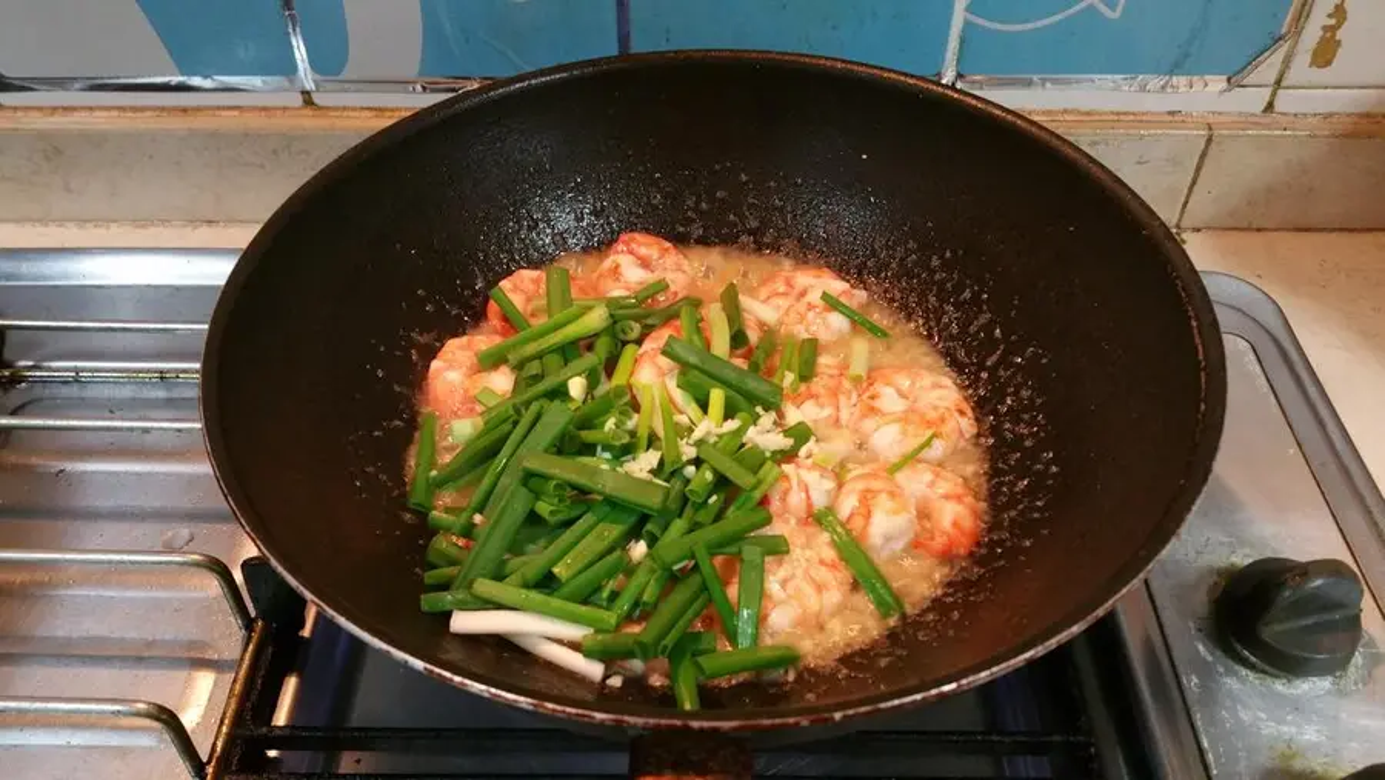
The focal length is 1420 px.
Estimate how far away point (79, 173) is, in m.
0.612
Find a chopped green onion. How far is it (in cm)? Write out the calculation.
Location: (599, 480)
Opposite edges: (523, 457), (664, 500)
Size in pixels = sqrt((664 - 523)^2 + (500 - 457)^2) = 147 px
Physical size: about 4.7 cm
Depth = focal length * physical size / size in pixels = 1420 * 4.7 / 147 = 45.4 cm
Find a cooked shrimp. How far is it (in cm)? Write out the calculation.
Location: (913, 414)
Opposite edges: (857, 406), (974, 423)
Size in pixels = sqrt((974 - 857)^2 + (423 - 406)^2) = 118 px
Physical size: about 4.2 cm
Depth = focal length * physical size / size in pixels = 1420 * 4.2 / 118 = 50.5 cm
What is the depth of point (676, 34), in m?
0.570
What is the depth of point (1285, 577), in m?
0.421
